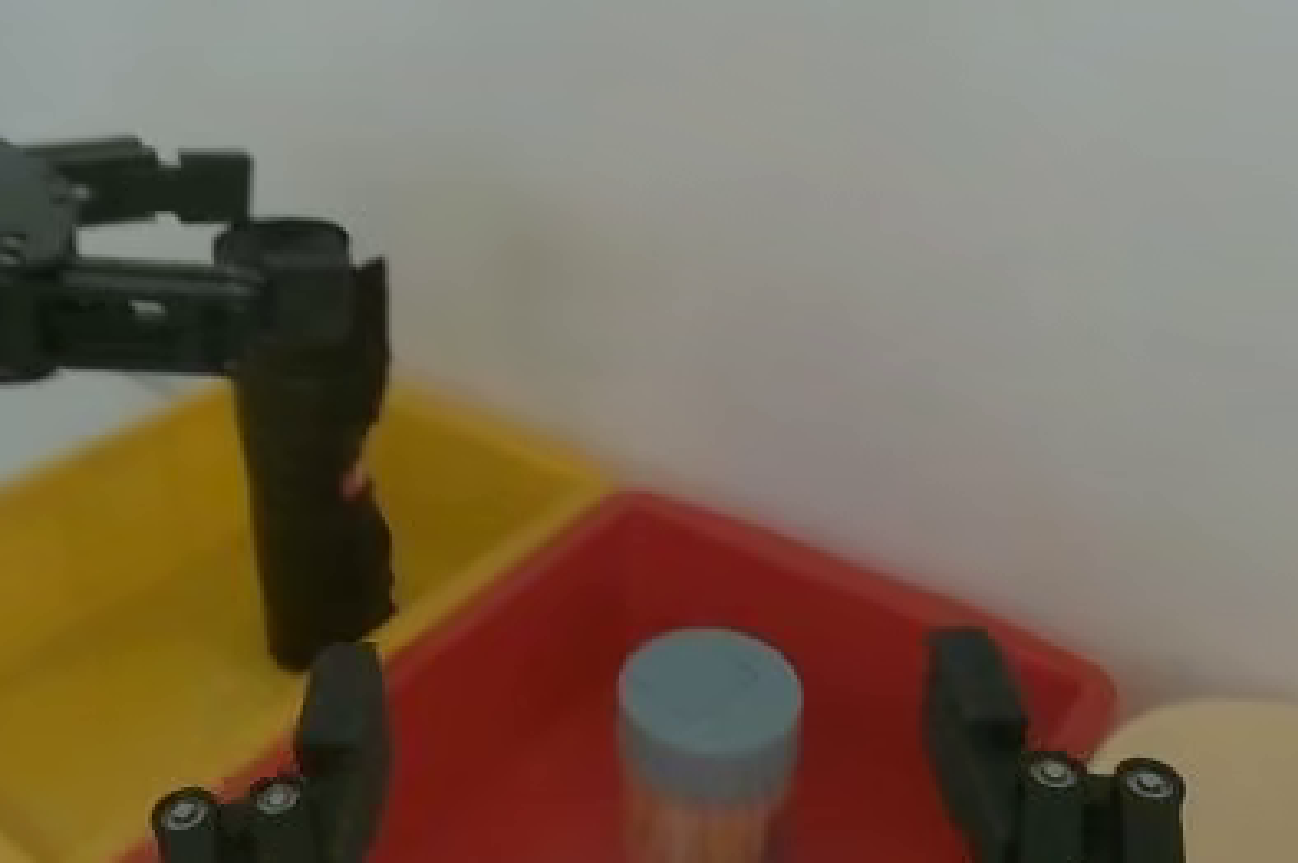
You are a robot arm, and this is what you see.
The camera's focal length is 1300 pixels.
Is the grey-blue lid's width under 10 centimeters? yes
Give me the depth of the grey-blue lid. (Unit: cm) 34.0 centimeters
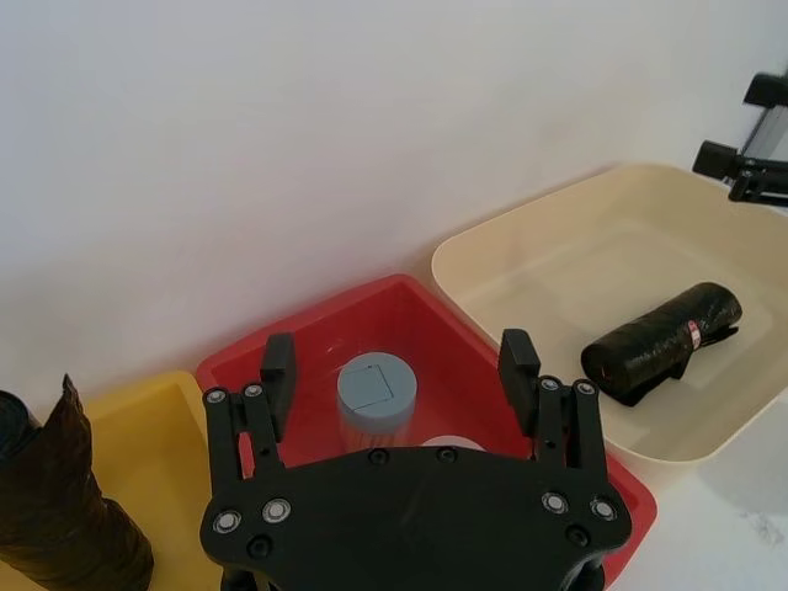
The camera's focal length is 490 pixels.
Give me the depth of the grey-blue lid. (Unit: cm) 30.6 centimeters
